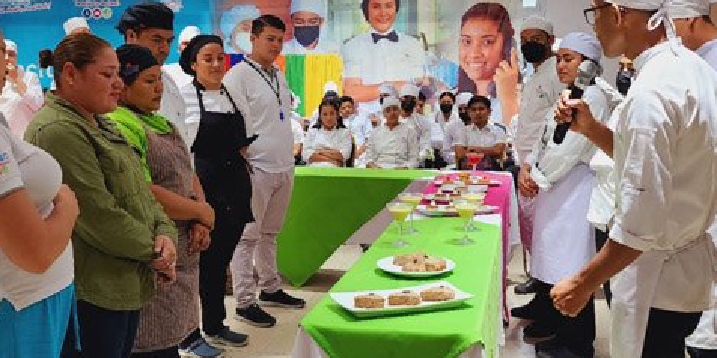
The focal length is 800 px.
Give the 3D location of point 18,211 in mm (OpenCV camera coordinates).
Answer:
(-608, 58, 1435)

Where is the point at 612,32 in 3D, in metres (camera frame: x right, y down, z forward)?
(0.61, -0.35, 1.92)

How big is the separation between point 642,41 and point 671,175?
0.36 metres

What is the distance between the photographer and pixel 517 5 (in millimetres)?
9008

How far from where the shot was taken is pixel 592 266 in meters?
1.77

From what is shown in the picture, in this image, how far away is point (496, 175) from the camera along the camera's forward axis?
174 inches

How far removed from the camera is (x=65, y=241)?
1.57 meters

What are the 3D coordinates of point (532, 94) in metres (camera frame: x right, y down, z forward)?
(0.86, -0.42, 3.93)

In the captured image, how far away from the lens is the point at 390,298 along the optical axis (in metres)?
1.94

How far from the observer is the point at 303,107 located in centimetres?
988

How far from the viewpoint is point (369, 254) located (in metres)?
2.47

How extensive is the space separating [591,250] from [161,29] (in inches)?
82.2

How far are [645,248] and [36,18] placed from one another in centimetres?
1017

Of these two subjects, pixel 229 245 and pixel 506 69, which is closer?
pixel 229 245

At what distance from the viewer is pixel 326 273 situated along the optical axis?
551 cm

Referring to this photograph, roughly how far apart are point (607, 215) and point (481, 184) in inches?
36.6

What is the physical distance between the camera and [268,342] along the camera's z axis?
3.97 m

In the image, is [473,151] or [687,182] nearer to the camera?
[687,182]

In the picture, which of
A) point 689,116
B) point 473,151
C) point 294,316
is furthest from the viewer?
point 473,151

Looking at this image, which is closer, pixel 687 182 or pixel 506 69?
pixel 687 182

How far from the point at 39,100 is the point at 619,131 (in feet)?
14.0

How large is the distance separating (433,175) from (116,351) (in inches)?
119

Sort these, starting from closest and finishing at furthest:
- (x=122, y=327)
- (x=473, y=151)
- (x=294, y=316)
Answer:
(x=122, y=327)
(x=294, y=316)
(x=473, y=151)
